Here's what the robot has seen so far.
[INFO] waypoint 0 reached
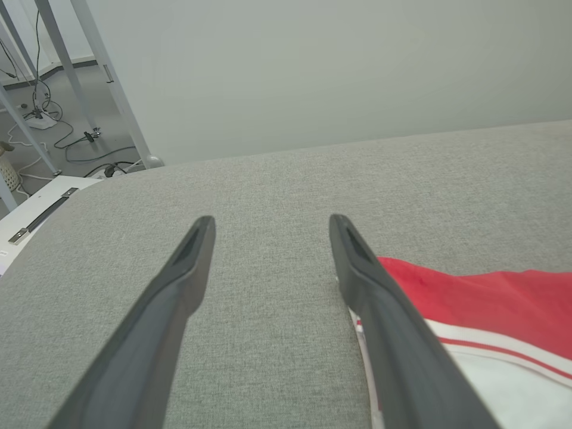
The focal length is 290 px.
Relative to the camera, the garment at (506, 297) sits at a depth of 21 cm.
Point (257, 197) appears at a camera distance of 33 cm.
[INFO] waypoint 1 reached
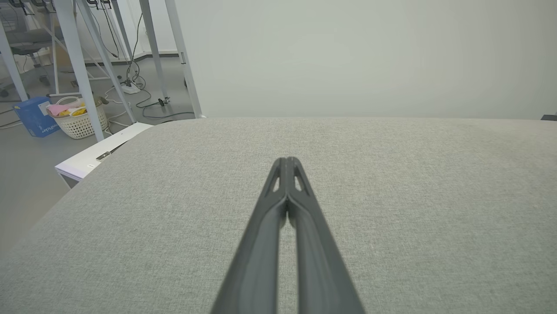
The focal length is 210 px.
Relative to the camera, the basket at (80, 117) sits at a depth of 113 cm.
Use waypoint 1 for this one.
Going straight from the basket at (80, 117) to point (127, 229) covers 130 cm.
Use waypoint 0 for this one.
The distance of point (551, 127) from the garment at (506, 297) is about 36 cm.
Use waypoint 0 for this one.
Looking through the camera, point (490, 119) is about 63 cm away.
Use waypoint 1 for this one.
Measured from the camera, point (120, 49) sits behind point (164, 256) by 206 cm.
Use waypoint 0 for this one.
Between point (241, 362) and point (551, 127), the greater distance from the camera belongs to point (551, 127).
